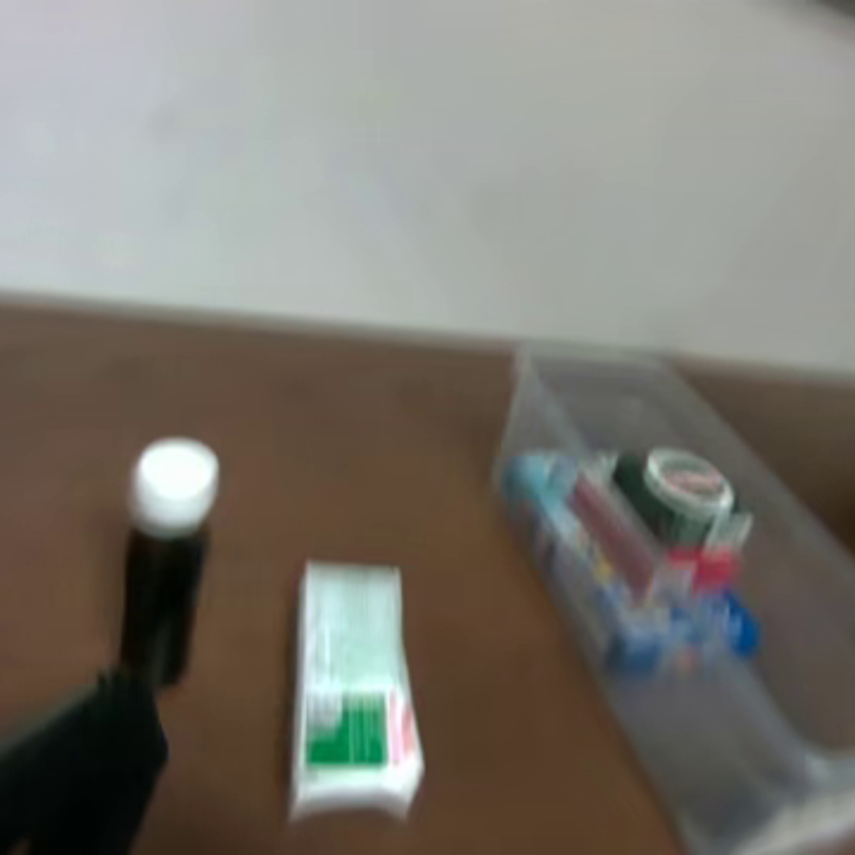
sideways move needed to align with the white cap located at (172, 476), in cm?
left: 12.9 centimeters

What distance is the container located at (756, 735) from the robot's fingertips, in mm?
263 millimeters

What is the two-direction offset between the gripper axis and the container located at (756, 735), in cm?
right: 10.4 centimeters, then down: 18.2 centimeters

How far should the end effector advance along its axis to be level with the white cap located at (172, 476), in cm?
18.7 centimeters

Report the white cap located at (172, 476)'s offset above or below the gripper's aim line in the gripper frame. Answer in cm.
down: 7.4 centimeters

